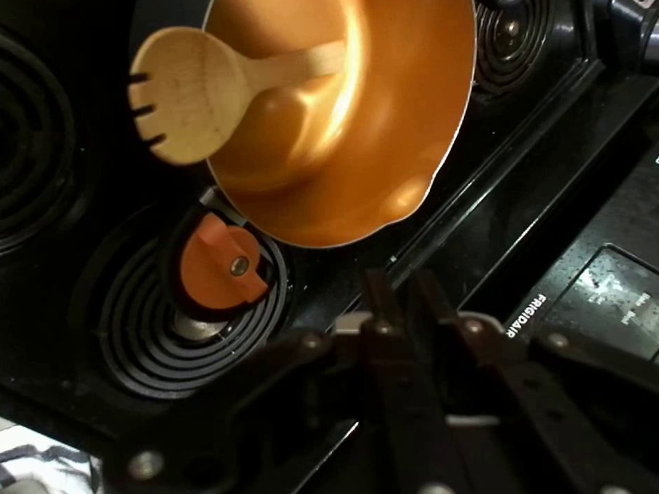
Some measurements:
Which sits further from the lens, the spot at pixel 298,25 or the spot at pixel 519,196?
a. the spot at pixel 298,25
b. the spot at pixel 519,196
b.
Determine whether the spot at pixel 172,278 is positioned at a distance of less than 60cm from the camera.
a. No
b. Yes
b.
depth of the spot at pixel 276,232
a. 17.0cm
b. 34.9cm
b.
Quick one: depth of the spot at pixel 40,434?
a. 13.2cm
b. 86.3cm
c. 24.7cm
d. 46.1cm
d.
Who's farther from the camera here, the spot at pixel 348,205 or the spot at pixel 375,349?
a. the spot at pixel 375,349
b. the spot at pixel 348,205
b.
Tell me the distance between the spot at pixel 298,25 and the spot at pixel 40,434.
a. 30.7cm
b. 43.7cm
b.
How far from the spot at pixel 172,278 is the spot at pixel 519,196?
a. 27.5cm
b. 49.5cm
b.
